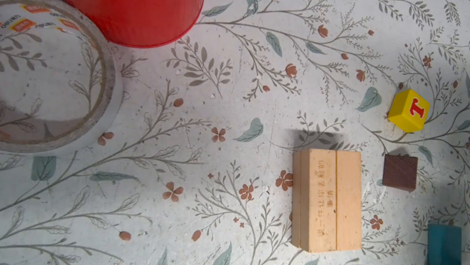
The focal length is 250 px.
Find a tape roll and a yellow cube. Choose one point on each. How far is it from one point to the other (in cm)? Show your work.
Tape roll: pixel (26, 83), depth ≈ 16.9 cm
Yellow cube: pixel (408, 109), depth ≈ 24.7 cm
Offset across the image ≈ 30.2 cm
Depth offset = 24.7 - 16.9 = 7.8 cm
Straight-line distance = √(offset across the image² + depth offset²) = √(30.2² + 7.8²) = 31.2 cm
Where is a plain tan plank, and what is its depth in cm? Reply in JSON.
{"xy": [348, 159], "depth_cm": 21.0}
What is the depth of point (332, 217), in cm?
20.1
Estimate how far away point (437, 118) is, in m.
0.286
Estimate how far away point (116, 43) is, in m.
0.187
